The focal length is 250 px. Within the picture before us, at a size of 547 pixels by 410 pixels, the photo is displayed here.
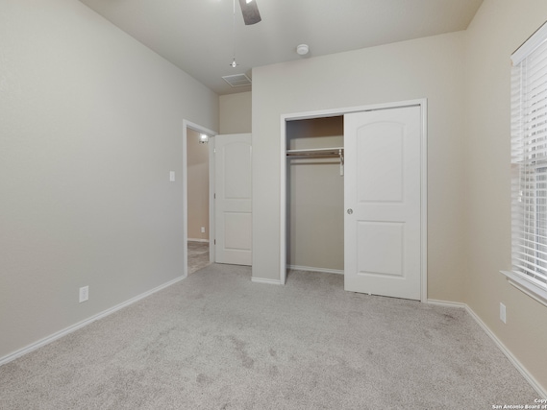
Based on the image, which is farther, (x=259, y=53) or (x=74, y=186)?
(x=259, y=53)

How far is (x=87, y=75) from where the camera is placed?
7.13 feet

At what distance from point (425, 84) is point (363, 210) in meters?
1.42

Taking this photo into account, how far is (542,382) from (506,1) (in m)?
2.42

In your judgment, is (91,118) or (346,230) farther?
(346,230)

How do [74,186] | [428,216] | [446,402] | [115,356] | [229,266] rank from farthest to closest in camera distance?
1. [229,266]
2. [428,216]
3. [74,186]
4. [115,356]
5. [446,402]

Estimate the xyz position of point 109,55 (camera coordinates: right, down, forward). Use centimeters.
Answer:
(-156, -142, 235)

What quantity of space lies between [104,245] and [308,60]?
2.97 m

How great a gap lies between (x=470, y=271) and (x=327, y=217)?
170 cm

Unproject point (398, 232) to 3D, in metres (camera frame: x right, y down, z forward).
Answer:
(1.34, 0.30, 2.75)

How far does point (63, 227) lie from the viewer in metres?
1.99

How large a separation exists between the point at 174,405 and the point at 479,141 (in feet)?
9.68

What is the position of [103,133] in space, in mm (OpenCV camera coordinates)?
(-1592, -665, 2309)

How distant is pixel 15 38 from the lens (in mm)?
1693

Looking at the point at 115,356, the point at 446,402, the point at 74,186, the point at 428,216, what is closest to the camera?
the point at 446,402

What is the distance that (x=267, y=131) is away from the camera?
125 inches

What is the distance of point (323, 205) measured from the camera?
12.0 feet

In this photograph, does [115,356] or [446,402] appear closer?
[446,402]

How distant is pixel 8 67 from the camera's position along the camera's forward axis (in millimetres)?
1658

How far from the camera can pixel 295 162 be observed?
148 inches

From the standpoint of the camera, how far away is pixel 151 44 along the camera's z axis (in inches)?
107

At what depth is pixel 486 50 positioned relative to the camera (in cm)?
208

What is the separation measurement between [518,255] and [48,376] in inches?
122
